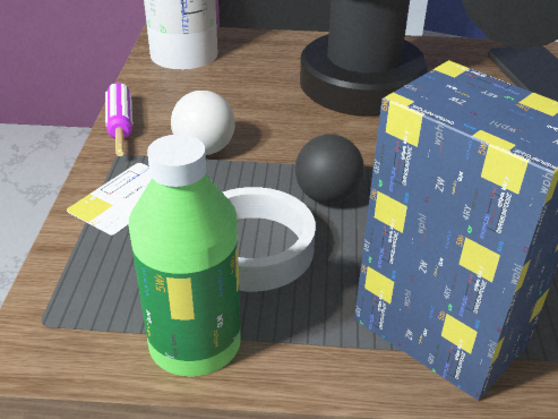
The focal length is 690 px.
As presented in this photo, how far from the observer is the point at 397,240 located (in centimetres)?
40.7

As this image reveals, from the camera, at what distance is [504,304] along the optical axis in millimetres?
371

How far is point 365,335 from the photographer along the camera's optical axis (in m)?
0.462

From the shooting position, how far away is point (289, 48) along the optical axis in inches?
31.93

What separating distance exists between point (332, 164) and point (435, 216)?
171 millimetres

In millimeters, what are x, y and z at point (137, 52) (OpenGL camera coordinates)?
(-161, 178, -795)

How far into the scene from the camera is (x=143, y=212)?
1.231 feet

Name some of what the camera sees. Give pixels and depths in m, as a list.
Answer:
- ball [204,119]: 0.593 m
- bottle [186,261]: 0.373 m
- screwdriver [119,114]: 0.640 m

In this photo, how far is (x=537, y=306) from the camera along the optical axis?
42.2cm

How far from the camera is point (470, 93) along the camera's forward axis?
0.373m

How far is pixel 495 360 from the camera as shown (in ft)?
1.324

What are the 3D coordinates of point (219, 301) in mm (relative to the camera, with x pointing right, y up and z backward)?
(-35, -54, -402)
